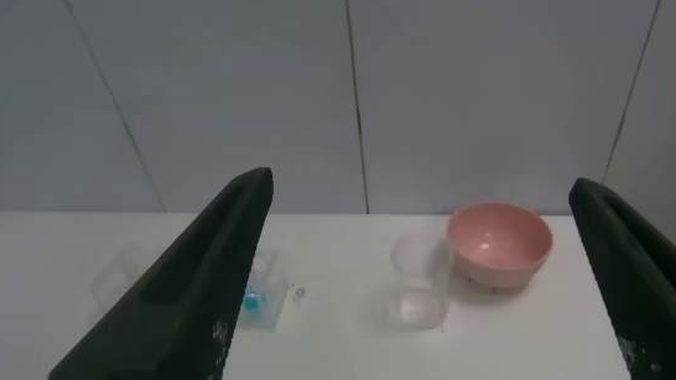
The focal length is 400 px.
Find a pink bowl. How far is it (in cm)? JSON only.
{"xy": [498, 234], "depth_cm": 62.1}
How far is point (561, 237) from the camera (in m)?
0.652
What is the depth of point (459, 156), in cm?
66.1
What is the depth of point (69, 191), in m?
0.768
